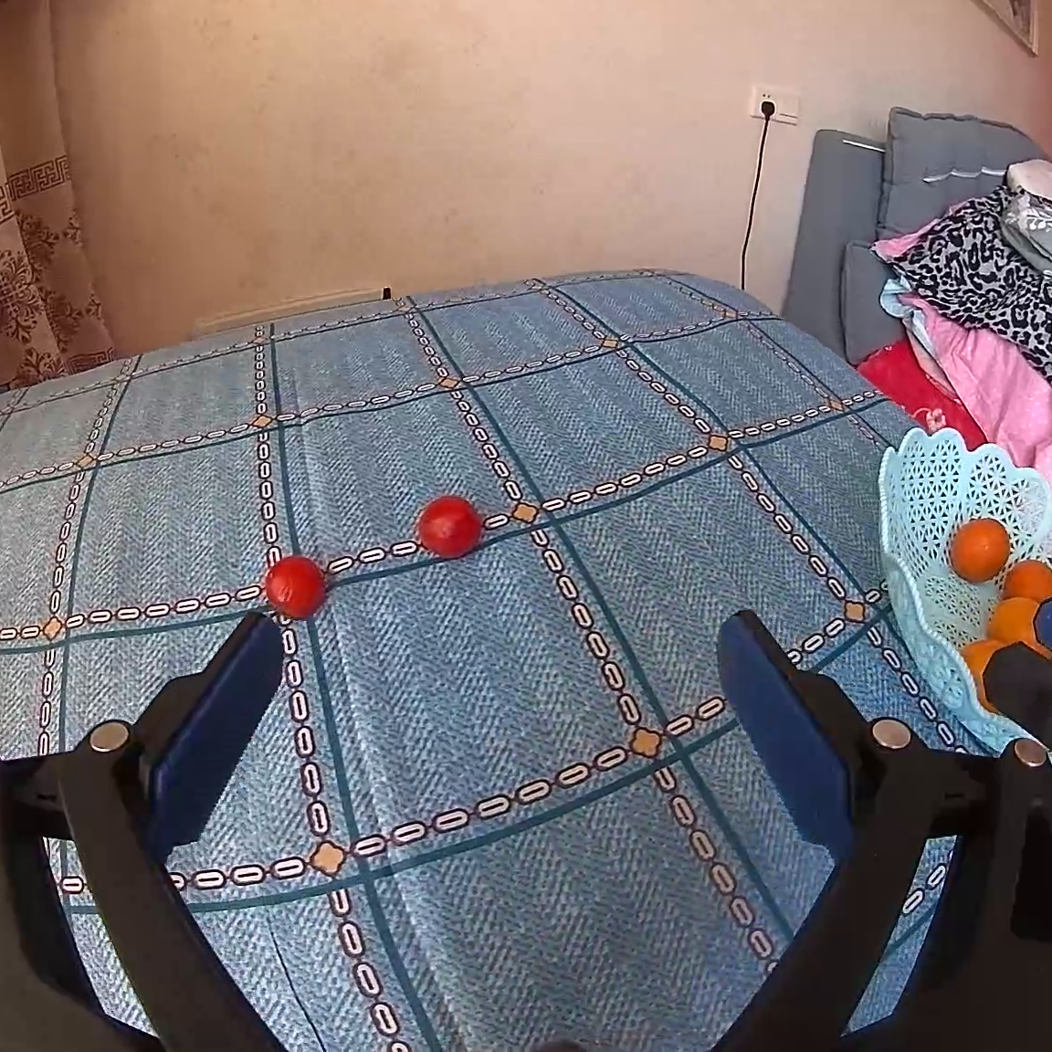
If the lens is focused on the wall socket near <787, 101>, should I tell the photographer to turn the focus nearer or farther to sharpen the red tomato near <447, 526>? nearer
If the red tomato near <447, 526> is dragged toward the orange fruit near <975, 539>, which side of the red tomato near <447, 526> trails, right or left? left
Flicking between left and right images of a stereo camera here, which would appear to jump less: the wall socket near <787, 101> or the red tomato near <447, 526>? the wall socket
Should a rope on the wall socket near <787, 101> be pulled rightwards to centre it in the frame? no
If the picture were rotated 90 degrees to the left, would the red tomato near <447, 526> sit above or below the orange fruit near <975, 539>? below
